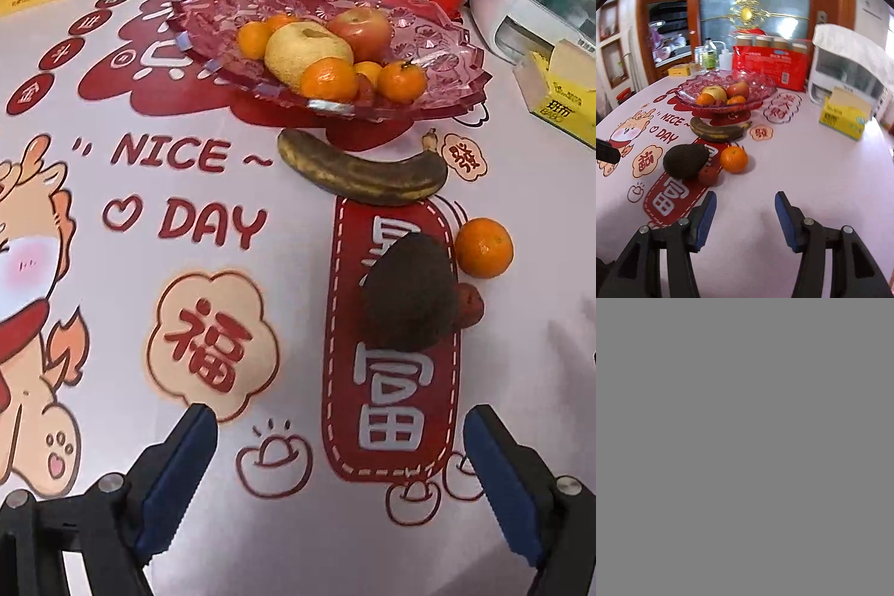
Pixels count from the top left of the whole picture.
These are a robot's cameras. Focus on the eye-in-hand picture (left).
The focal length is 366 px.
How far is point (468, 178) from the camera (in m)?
0.292
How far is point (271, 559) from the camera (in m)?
0.181
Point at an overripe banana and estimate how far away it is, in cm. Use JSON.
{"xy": [362, 171], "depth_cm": 22.9}
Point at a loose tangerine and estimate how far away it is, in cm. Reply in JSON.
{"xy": [484, 247], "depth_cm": 23.6}
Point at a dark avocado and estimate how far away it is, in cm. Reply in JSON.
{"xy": [407, 293], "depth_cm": 19.0}
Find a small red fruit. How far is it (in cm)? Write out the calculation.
Pixel: (471, 304)
Edge pixels: (470, 285), (470, 327)
Size in the image = 327 - 285 = 42 px
True size: about 2.8 cm
Depth = focal length * true size / size in the image = 366 * 2.8 / 42 = 24.4 cm
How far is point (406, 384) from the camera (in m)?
0.229
